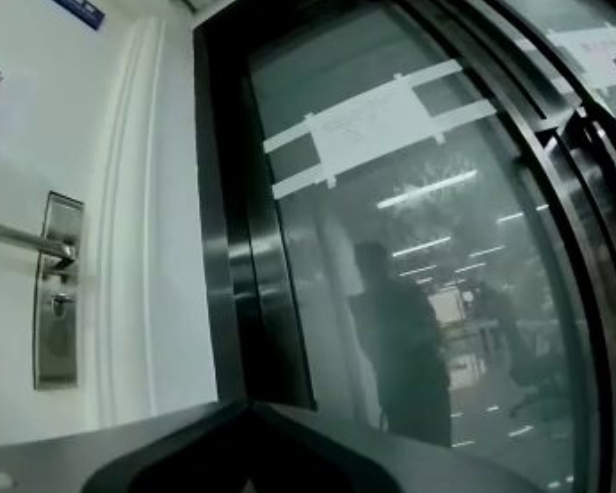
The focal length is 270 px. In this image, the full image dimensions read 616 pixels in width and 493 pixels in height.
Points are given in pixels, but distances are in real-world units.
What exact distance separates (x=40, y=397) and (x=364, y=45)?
4.044 feet

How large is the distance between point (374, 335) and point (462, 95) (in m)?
0.674

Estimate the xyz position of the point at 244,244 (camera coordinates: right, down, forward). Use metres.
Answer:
(-0.173, -0.006, 0.721)

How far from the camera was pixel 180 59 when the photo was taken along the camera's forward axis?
87.5cm

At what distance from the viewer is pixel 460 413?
1.578ft

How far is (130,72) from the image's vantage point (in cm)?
57.2

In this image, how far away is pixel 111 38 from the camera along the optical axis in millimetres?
561

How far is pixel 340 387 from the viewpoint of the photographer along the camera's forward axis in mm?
577

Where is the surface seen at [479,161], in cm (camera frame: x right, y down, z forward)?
(42.0, -20.9, 60.5)

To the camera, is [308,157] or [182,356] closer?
[182,356]

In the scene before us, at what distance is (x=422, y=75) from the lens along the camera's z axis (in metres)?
0.716

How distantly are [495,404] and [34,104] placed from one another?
1106 millimetres

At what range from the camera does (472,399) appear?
1.580 feet

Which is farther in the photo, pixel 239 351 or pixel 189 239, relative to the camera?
pixel 189 239

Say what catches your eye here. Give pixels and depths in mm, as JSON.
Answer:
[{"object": "plate", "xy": [59, 335], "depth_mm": 283}]

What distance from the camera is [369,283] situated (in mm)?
625

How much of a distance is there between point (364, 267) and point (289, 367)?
0.998ft

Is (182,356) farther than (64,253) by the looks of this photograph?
Yes
